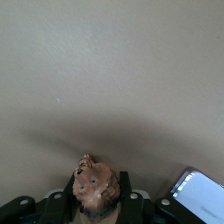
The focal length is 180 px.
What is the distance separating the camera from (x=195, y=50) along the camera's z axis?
174mm

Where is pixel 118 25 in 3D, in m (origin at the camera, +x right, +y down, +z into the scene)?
(0.006, -0.080, 0.168)

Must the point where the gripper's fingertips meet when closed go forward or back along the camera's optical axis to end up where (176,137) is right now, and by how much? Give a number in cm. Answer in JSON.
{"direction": "forward", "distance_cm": 1.9}

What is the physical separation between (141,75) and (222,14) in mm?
96

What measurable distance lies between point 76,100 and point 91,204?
93mm

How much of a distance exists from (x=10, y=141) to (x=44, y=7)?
12.9 centimetres

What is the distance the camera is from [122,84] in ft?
0.57

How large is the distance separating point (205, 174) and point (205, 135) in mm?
42

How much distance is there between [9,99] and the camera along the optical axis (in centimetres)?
16.9

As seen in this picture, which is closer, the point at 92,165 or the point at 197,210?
the point at 92,165

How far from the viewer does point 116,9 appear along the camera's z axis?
0.17 metres

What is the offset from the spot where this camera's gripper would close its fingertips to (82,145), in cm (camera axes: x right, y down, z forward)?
(-1.8, -3.1, 1.4)

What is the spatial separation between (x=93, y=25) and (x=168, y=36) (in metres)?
0.07

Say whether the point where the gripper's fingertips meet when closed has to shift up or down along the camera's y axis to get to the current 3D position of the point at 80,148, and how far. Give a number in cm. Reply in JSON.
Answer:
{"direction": "up", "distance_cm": 2.8}

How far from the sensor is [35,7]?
0.531ft

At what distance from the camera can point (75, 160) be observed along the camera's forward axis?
179 millimetres

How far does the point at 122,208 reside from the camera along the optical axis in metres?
0.10

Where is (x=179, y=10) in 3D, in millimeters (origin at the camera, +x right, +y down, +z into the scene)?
(64, -96, 169)

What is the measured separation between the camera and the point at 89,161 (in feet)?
0.52

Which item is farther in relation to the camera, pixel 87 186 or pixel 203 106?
pixel 203 106

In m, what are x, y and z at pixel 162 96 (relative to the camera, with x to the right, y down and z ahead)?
(0.050, -0.015, 0.177)

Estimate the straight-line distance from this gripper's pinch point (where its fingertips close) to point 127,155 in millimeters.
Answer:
37

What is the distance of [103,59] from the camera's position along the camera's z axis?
17.0cm

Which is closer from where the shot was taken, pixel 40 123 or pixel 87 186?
pixel 87 186
